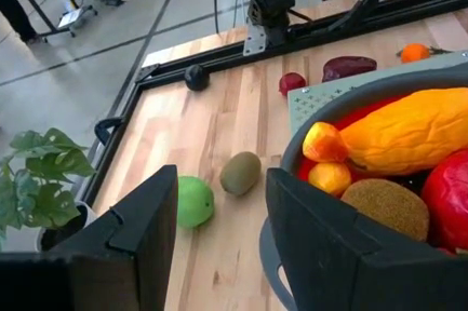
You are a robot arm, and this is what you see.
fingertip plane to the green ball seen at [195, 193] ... 34 centimetres
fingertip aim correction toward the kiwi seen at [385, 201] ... 11 centimetres right and 7 centimetres down
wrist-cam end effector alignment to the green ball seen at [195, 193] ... 0 centimetres left and 22 centimetres down
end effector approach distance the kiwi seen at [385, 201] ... 10 centimetres
